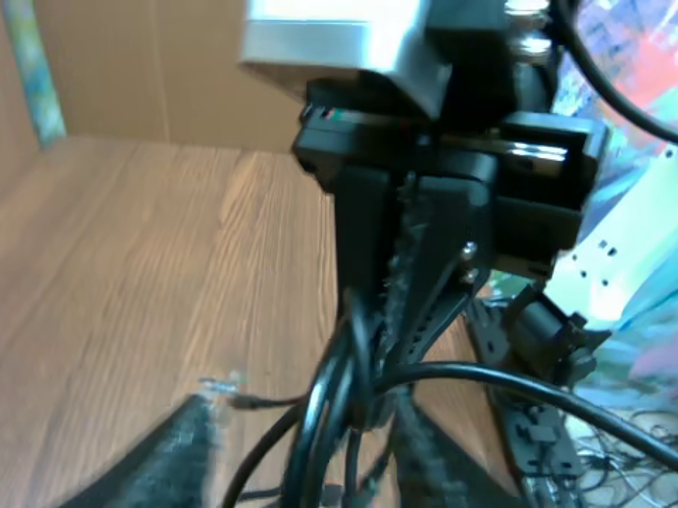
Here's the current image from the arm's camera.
| depth to the spot at pixel (555, 429) (cm) | 50.6 |
| the spot at pixel (173, 170)/the black power strip at pixel (540, 429) farther from lens | spot at pixel (173, 170) |
| range to the spot at pixel (300, 263) (cm) | 69.9 |
